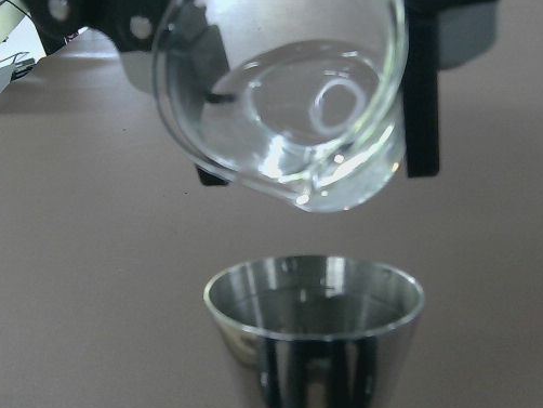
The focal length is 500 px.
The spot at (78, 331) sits 13.0in from the camera.
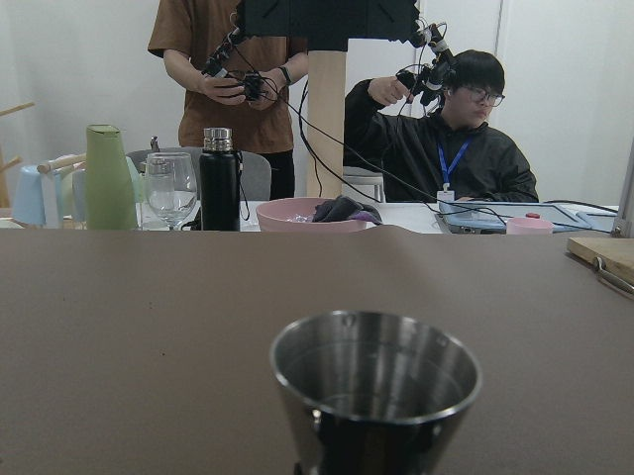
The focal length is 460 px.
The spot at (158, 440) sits 9.5in from the camera.
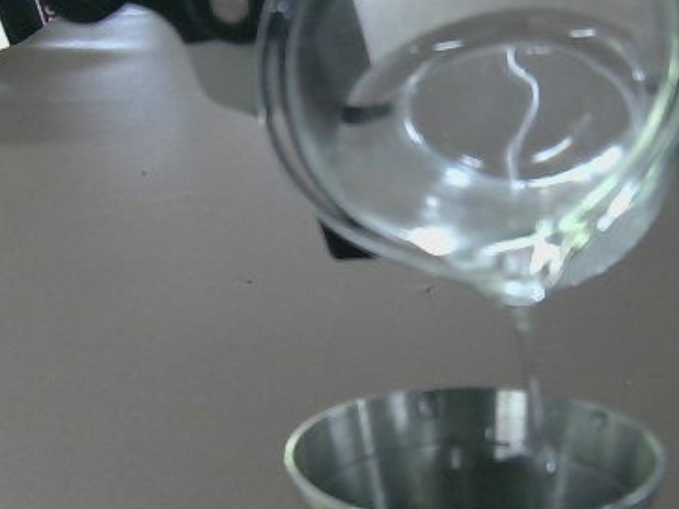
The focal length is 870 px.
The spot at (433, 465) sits 5.1in from the camera.
